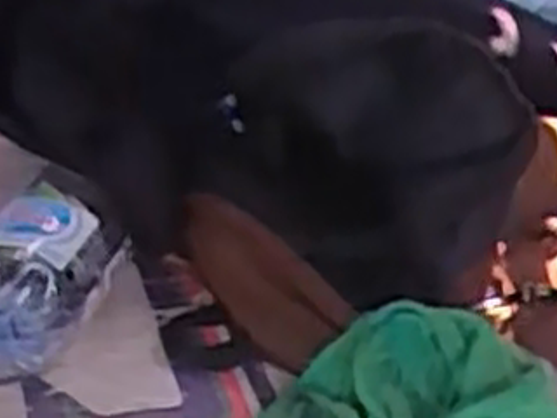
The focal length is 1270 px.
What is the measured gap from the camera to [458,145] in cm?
86.5

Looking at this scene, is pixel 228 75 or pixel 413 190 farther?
pixel 228 75

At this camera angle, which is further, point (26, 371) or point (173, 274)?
point (173, 274)

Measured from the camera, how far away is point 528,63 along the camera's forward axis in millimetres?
954

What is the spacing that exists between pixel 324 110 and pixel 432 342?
0.892 feet

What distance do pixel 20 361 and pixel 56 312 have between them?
0.118 feet

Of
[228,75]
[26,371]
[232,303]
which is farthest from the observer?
[228,75]

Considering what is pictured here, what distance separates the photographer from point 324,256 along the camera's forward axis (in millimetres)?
825

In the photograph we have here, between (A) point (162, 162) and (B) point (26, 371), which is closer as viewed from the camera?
(B) point (26, 371)

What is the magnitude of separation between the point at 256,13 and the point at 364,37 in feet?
0.252

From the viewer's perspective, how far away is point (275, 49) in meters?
0.910

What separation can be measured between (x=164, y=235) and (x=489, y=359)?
0.261 metres

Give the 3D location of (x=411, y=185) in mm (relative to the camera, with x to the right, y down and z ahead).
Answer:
(88, -15, 845)

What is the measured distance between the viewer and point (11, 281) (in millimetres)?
761

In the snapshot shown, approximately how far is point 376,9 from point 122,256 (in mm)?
253

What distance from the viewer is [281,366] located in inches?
31.66

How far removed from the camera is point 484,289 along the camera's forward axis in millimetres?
821

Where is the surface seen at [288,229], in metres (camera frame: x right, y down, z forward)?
(0.006, 0.013, 0.821)

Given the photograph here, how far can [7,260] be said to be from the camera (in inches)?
29.76

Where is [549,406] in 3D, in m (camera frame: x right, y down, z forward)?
(0.140, 0.103, 0.663)

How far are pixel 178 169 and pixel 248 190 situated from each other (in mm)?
57

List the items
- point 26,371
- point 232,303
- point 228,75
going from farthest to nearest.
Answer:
point 228,75, point 232,303, point 26,371

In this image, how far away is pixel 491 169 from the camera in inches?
31.54
